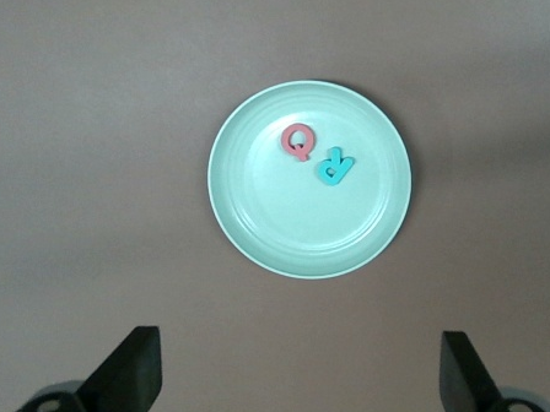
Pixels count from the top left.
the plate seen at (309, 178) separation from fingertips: 327 mm
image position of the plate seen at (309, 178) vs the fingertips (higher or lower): higher
